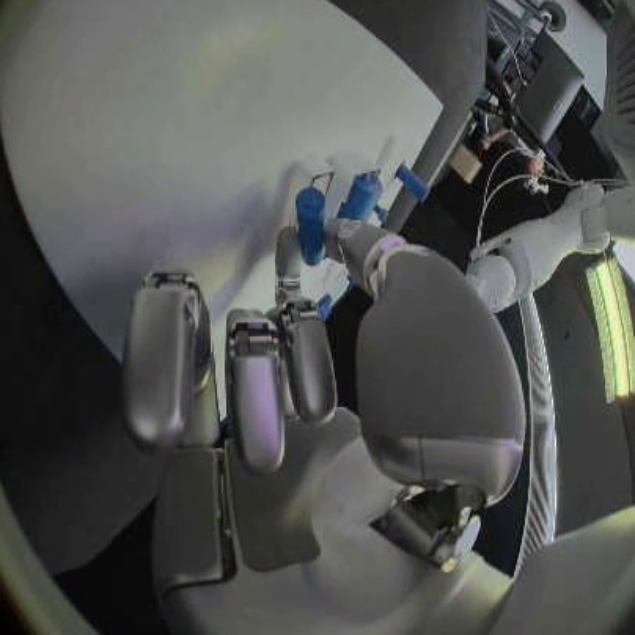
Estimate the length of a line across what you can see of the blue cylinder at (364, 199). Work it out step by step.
Physical size: about 2.0 cm
Opposite edges: (349, 192), (375, 204)
Size in the image = sqrt((375 - 349)^2 + (204 - 192)^2) = 29 px
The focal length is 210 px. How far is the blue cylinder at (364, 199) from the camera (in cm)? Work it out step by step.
Depth = focal length * physical size / size in the image = 210 * 2.0 / 29 = 14.5 cm
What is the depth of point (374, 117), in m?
0.132
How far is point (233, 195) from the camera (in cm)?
8.5
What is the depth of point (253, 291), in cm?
14.9
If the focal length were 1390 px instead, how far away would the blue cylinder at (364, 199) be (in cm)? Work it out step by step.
Depth = focal length * physical size / size in the image = 1390 * 2.0 / 29 = 95.9 cm
